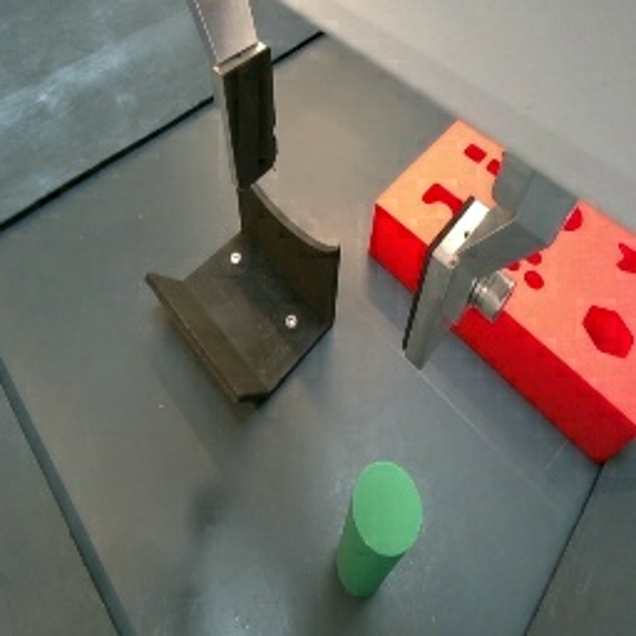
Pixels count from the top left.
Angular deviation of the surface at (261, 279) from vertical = 88 degrees
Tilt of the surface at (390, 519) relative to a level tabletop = 0 degrees
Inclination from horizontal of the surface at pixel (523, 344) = 90 degrees
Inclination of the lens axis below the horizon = 54 degrees
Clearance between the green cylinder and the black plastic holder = 9.6 cm
